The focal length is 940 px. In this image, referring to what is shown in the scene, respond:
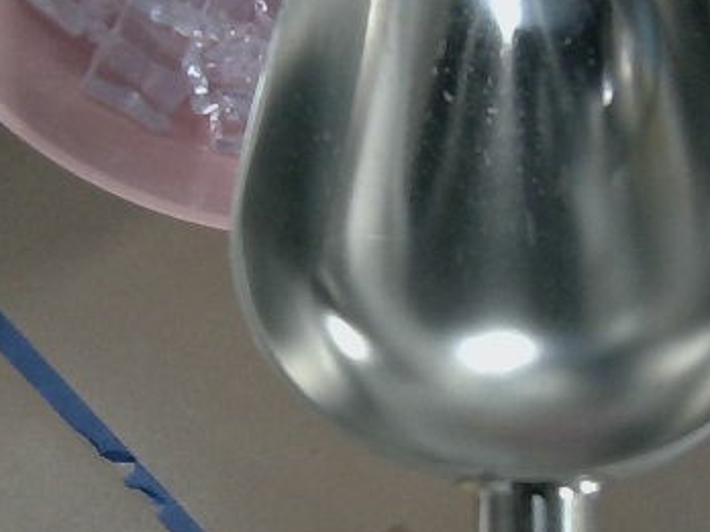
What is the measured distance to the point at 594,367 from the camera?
10.4 centimetres

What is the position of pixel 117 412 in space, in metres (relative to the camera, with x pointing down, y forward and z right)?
(0.054, 0.353, -0.087)

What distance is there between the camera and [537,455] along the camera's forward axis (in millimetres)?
107

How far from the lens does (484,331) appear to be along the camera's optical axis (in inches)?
4.11

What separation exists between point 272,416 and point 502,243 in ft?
0.868

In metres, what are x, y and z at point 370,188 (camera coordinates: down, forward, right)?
(-0.009, 0.109, 0.002)

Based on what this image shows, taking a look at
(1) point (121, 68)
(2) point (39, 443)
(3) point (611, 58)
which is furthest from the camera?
(2) point (39, 443)

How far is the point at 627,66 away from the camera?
0.340ft

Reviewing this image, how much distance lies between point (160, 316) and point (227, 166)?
3.55 inches

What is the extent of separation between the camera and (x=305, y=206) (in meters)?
0.115

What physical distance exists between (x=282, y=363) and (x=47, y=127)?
0.143 meters

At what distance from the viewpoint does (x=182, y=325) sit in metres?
0.346

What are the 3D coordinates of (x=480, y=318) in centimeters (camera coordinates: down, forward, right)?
(0.6, 10.4, 1.4)

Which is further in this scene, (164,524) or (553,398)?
(164,524)

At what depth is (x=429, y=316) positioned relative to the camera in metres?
0.106

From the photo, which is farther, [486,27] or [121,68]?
[121,68]

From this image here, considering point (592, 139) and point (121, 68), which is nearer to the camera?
point (592, 139)

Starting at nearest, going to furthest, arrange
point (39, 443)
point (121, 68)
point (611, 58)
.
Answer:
1. point (611, 58)
2. point (121, 68)
3. point (39, 443)

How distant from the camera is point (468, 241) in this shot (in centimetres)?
10.5

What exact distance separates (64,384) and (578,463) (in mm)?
275

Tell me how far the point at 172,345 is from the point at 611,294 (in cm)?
26.3

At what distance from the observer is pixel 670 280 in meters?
0.104

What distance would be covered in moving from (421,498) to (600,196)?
0.285 m
